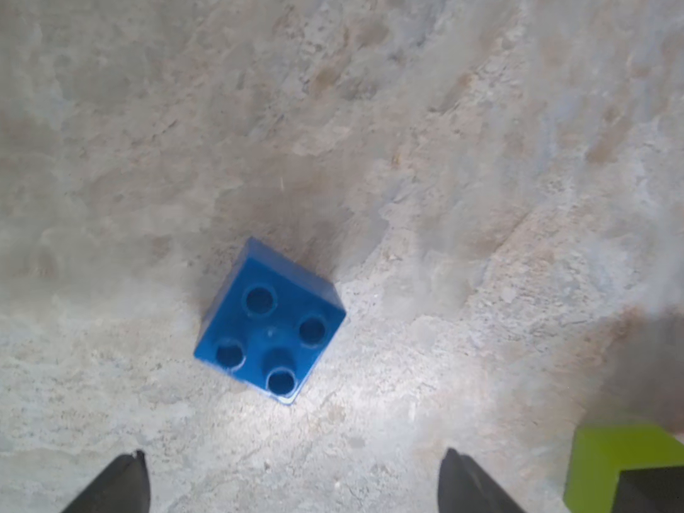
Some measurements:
left-right and up-down from the gripper axis to the blue brick located at (271, 322) (cm): left by 0.6 and up by 1.9
fingertip-to-lime brick located at (616, 457) lateral offset (cm): right by 10.5
approach-axis distance from the fingertips to the lime brick located at (616, 457) (cm): 2.9
